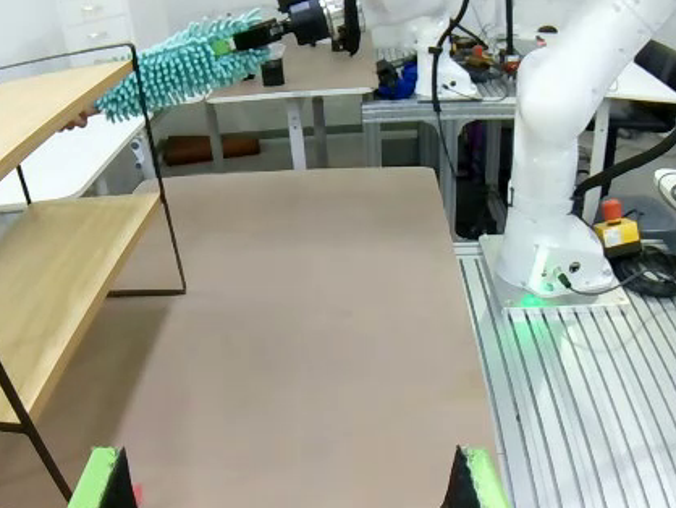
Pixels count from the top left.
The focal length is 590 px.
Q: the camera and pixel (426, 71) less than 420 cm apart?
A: Yes.
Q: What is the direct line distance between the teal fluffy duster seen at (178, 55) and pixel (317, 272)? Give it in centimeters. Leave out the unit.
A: 38.8
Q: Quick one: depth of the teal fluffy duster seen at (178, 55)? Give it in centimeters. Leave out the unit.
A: 83.2
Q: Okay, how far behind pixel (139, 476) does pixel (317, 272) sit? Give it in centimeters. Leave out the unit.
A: 30.1
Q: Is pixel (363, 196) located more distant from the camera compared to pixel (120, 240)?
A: Yes.
